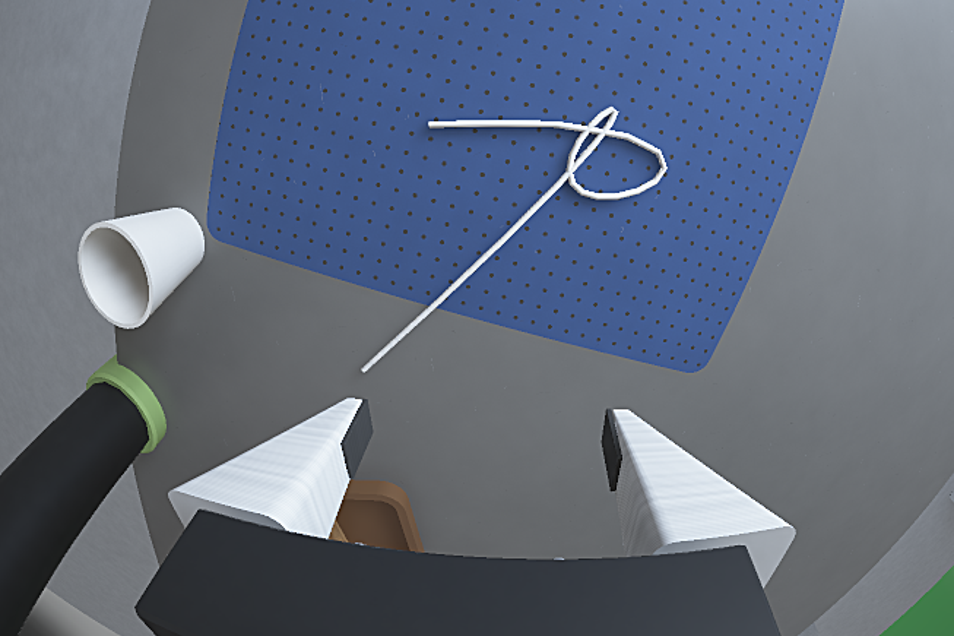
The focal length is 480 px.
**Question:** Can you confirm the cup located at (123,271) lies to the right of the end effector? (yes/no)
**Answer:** No

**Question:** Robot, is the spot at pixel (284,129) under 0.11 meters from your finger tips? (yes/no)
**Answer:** No

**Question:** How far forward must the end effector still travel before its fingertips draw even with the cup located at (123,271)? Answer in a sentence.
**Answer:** Along where the gripper points, the separation between its tips and the cup located at (123,271) is 11.5 centimeters.

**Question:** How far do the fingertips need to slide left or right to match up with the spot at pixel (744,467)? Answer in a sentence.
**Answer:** The lateral move that lines the hand up with the spot at pixel (744,467) is 21.1 centimeters right.

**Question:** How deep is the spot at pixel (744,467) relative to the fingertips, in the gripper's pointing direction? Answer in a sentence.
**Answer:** Only counting the approach direction, the spot at pixel (744,467) is forward of the fingertip plane by 18.8 centimeters.

